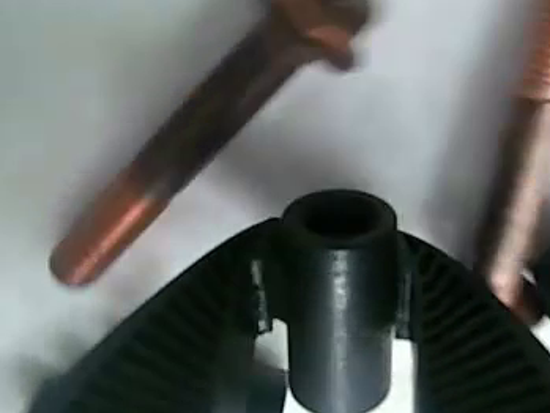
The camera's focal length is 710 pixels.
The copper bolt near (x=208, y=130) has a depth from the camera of 4 inches.
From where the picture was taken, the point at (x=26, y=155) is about 5 inches away.
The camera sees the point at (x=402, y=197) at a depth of 5 inches.
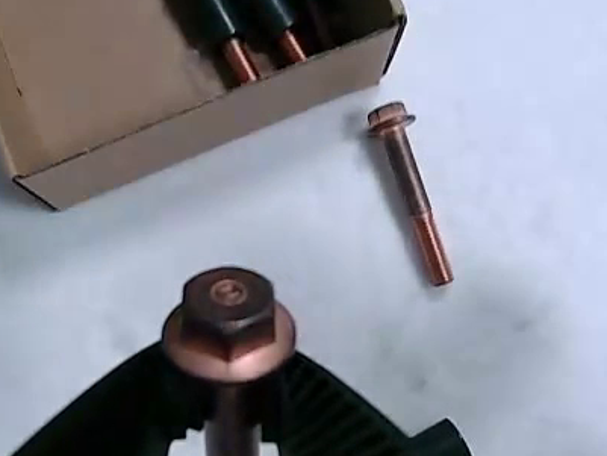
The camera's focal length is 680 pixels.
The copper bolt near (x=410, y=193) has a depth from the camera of 11 inches.
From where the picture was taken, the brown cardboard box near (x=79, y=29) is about 12 inches away.
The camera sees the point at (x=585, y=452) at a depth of 11 inches.
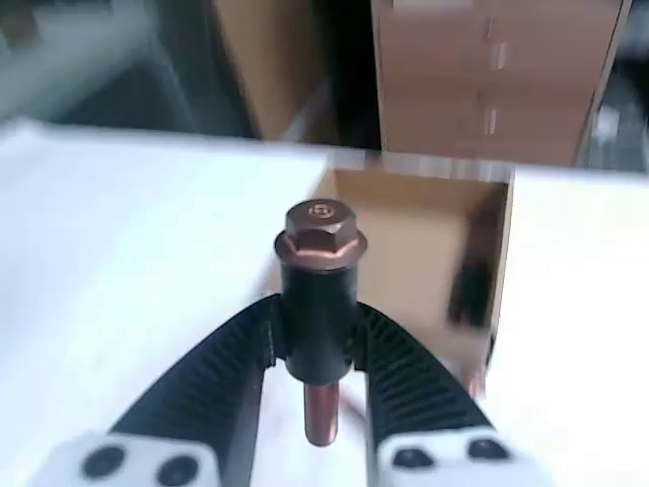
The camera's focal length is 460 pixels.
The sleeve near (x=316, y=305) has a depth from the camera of 5 inches.
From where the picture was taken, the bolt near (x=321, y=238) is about 4 inches away.
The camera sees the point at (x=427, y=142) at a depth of 51 inches.
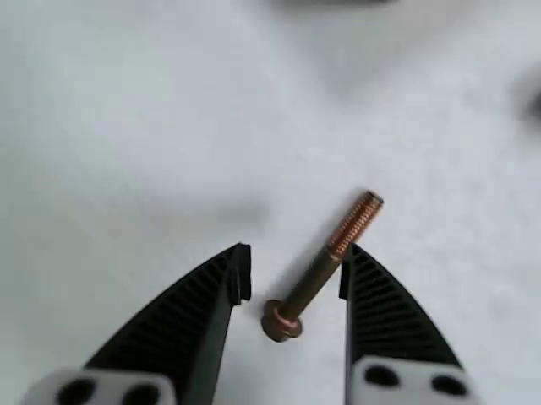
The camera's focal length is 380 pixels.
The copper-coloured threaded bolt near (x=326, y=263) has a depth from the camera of 6 inches.
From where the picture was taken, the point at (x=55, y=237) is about 7 inches away.
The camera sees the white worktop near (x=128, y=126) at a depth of 6 inches.
